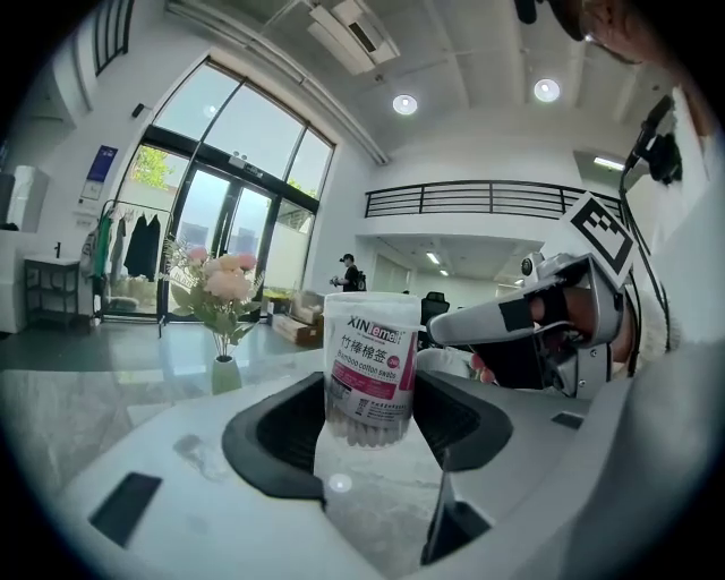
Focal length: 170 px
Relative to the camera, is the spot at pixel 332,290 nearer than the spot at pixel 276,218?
no
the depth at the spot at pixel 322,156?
approximately 3.37 m
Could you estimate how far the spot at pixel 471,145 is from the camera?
approximately 2.87 m
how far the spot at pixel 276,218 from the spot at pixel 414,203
approximately 2.95 m
